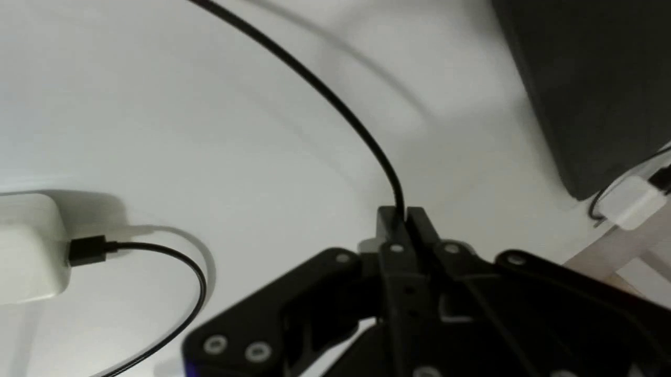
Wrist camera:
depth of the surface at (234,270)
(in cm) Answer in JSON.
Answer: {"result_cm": 24.9}
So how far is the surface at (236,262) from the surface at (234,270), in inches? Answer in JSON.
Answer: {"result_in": 0.3}
